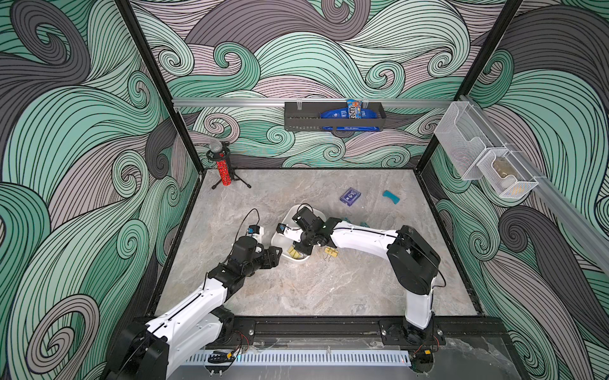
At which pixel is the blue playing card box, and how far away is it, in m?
(349, 197), 1.090 m
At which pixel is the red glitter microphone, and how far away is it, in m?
(225, 175), 1.047 m
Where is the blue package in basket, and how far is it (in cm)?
(355, 110), 91.8 cm
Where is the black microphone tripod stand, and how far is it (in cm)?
(223, 155), 95.5 cm
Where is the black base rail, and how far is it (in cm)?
(385, 333), 74.1 cm
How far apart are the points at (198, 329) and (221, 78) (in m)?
0.857
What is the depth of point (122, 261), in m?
0.731
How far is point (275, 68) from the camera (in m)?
0.891
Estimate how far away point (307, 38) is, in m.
0.812
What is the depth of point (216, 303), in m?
0.560
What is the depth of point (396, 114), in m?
1.030
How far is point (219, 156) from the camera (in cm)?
96.1
